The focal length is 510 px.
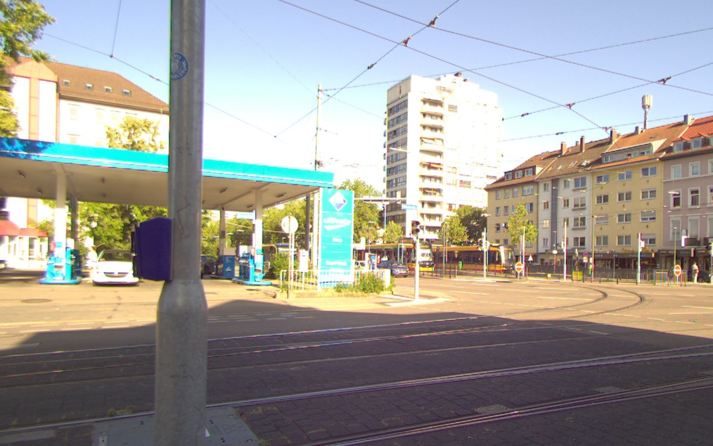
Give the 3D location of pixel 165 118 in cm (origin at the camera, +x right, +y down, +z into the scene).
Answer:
(-59, -31, 170)

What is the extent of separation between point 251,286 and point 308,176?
5.59 metres

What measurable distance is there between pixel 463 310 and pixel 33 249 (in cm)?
4793

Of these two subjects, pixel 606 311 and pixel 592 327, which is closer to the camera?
pixel 592 327

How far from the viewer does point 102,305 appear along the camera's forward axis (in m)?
14.7

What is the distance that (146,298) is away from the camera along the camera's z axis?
53.8 feet

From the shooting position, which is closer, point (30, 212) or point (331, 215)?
point (331, 215)

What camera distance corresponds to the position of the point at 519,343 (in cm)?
792

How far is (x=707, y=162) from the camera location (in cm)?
5566

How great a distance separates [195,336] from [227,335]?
53 cm

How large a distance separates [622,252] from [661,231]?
233 inches

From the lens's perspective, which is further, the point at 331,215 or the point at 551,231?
the point at 551,231

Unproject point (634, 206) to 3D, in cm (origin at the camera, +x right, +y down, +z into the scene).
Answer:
(3596, -212, 6361)

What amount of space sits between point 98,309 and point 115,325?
3.63 metres

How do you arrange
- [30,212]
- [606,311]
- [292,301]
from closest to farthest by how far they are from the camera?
[606,311] < [292,301] < [30,212]

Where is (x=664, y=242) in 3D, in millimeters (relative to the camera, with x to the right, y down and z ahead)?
(37543, 2212, 59397)

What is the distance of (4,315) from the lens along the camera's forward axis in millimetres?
12888

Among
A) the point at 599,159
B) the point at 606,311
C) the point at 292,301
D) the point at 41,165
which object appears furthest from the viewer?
the point at 599,159

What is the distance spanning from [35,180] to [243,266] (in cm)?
1079

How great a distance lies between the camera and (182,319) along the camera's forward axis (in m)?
11.7

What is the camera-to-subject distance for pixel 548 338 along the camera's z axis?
8466 millimetres

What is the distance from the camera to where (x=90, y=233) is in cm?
4705

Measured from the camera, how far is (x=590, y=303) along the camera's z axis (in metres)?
15.4
